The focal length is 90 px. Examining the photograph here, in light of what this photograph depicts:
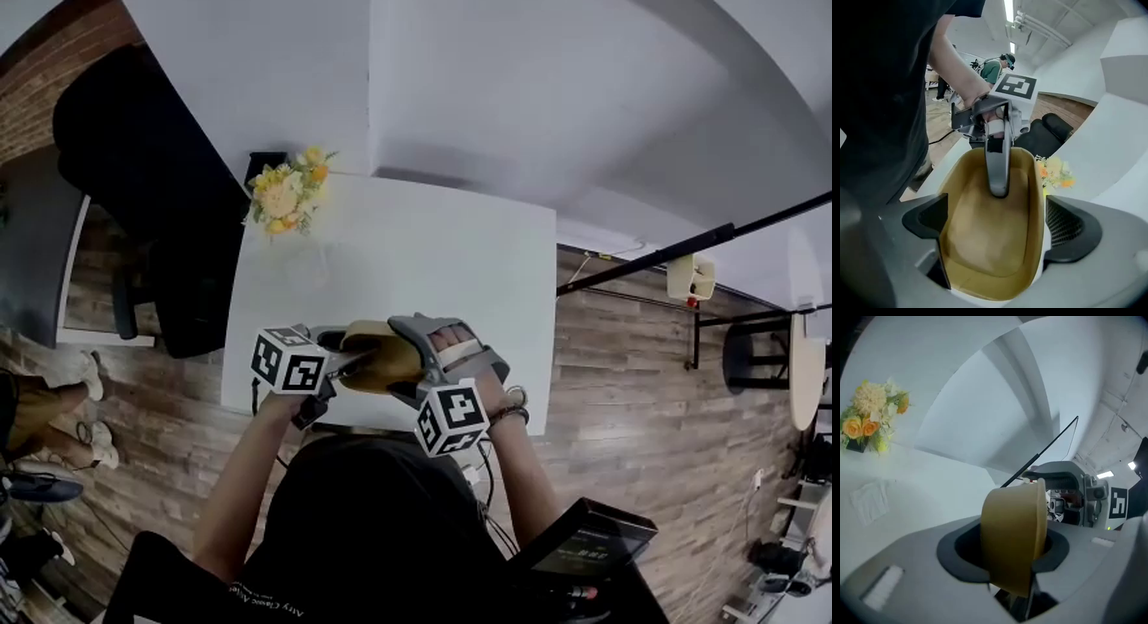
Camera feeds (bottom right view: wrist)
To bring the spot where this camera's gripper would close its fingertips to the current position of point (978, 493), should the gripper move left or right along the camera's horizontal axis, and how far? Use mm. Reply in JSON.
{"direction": "left", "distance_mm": 106}

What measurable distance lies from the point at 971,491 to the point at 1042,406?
866mm

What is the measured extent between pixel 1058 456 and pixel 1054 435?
411mm

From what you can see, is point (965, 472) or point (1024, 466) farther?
point (1024, 466)

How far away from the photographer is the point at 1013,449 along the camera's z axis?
3.356 ft

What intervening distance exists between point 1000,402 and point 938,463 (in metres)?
0.559

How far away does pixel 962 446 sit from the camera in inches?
27.19

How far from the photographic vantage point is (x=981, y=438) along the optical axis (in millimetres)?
713

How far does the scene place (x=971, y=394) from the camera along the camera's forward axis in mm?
435

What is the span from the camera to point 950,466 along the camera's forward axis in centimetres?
47.4

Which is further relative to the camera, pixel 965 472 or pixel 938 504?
pixel 965 472

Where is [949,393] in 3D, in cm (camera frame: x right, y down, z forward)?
(-24.9, -40.7, 38.0)

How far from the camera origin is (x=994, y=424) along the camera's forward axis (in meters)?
0.665

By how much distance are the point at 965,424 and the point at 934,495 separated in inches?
18.79

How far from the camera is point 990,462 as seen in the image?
1.003 meters

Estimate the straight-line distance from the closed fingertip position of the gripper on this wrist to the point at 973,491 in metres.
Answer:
0.392

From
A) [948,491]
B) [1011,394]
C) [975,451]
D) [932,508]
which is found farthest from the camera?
[975,451]

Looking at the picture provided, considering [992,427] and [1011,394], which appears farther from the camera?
[992,427]

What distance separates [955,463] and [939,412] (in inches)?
12.30

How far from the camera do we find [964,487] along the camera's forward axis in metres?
0.450

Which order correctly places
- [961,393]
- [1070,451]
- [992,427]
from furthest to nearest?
[1070,451]
[992,427]
[961,393]

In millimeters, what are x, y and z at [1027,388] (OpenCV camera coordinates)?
(242, -624, 520)

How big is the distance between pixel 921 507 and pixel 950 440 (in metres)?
0.493

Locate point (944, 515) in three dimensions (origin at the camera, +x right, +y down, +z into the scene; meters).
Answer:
(-0.181, 0.163, 0.290)

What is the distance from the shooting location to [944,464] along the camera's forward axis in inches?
17.57

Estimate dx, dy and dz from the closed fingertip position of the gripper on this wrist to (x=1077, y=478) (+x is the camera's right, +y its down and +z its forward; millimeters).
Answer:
(119, -38, 4)

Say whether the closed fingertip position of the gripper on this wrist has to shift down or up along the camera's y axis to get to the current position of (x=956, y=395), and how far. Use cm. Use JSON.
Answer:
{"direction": "up", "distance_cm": 46.3}
